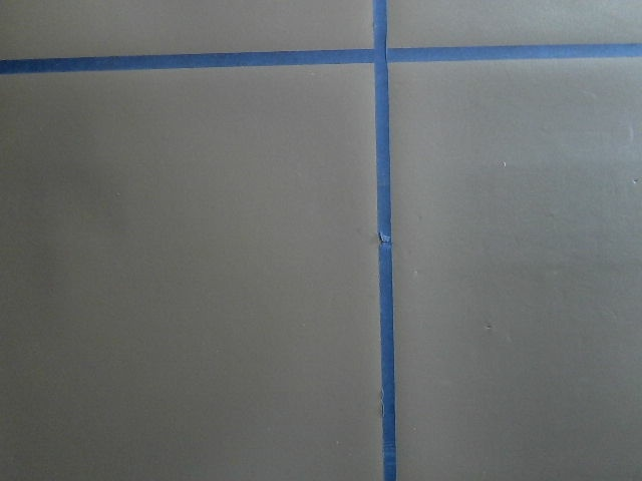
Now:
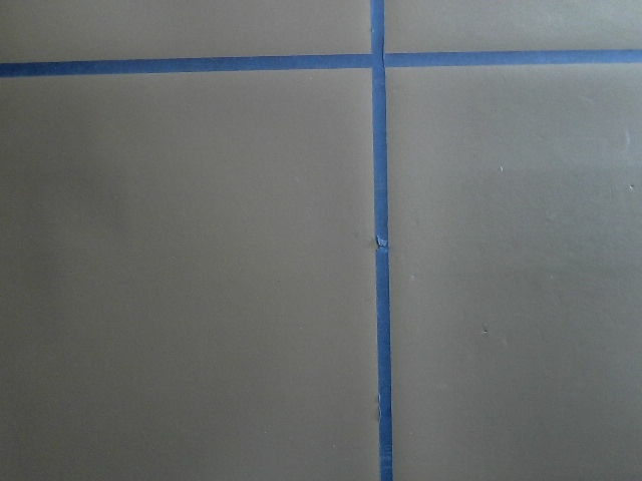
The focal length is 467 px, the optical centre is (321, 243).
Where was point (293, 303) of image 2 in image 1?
[296, 299]
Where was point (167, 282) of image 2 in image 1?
[169, 278]
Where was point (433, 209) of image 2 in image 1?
[436, 205]
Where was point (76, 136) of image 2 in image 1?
[78, 133]
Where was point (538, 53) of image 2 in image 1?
[541, 48]
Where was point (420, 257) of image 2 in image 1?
[423, 252]
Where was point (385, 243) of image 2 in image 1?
[388, 238]
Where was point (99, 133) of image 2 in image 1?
[101, 130]
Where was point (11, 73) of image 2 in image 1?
[12, 70]
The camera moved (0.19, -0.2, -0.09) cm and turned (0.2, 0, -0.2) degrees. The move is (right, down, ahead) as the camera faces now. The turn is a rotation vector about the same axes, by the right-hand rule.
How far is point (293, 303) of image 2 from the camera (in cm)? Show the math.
Match in image 1: (296, 299)
Lens distortion: small
Without the rotation = (296, 299) rotated by (-0.2, 0, 0.2) degrees = (296, 301)
Shift in x = 296 − 293 = 3 px, too small to triangulate
Estimated depth ≈ 35.3 cm
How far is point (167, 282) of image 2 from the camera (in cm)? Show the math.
Match in image 1: (169, 278)
Lens distortion: small
Without the rotation = (169, 278) rotated by (-0.2, 0, 0.2) degrees = (169, 279)
Shift in y = 279 − 282 = -3 px, too small to triangulate
Estimated depth ≈ 35.1 cm
